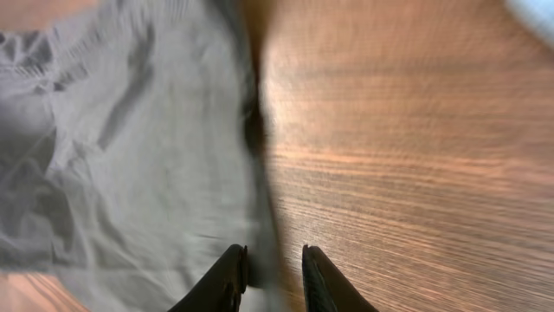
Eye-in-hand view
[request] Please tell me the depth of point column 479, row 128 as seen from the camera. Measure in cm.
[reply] About 11.8 cm.
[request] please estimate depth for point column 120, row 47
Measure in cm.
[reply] Around 22.6 cm.
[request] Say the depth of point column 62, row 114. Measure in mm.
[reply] Close to 292 mm.
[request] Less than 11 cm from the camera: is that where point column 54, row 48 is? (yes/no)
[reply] No
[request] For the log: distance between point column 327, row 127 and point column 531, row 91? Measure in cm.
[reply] Roughly 8.4 cm in a straight line.
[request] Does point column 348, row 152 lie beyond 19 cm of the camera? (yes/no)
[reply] No
